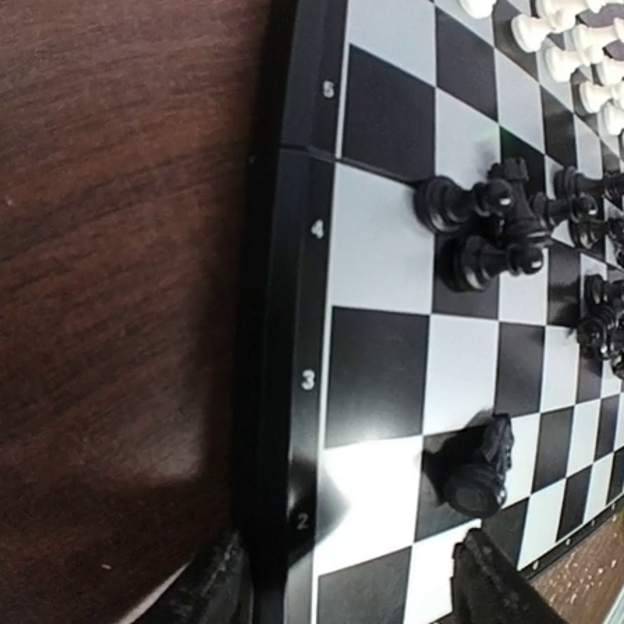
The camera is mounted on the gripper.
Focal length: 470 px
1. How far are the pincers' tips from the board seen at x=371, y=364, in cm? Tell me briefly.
4.3 cm in a straight line.
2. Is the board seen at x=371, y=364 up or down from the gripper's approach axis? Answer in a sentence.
Move up.
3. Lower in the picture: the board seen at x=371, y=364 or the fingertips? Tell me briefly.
In the picture, the fingertips appear lower than the board seen at x=371, y=364.
